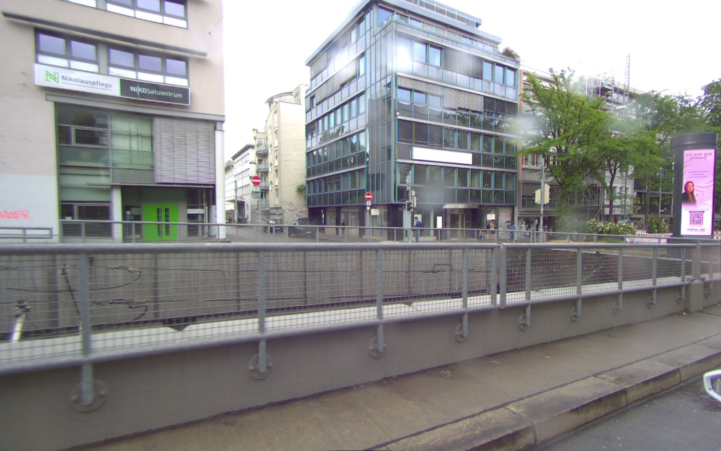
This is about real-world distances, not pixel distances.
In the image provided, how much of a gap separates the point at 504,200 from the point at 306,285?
2822cm

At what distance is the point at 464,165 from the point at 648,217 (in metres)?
26.5

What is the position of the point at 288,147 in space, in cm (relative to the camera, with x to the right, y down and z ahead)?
(-1037, -1087, 5393)

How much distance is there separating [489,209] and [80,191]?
101 feet

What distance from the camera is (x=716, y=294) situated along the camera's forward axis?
23.1ft

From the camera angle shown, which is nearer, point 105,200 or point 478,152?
point 105,200

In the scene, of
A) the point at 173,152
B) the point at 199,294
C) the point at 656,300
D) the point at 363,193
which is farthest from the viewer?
the point at 363,193

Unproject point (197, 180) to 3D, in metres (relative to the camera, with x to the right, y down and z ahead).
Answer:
(-9.16, -2.41, 20.92)

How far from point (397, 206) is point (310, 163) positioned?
16.9 meters

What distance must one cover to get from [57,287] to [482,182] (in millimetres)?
36448

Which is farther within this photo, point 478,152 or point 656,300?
point 478,152

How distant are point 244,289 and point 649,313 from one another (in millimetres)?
9067

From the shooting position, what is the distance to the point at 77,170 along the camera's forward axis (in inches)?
724

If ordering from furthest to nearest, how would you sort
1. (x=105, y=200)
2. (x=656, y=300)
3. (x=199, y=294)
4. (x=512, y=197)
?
(x=512, y=197), (x=105, y=200), (x=199, y=294), (x=656, y=300)

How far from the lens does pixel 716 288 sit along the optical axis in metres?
7.06

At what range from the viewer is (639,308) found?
556 cm

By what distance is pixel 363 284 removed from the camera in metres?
12.4

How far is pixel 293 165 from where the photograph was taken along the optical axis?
178ft

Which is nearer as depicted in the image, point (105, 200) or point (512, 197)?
point (105, 200)

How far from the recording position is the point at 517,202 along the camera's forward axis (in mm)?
35577

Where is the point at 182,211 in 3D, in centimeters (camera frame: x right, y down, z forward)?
(-1052, -79, 2196)

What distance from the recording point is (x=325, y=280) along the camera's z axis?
458 inches

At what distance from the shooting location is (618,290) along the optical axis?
525cm
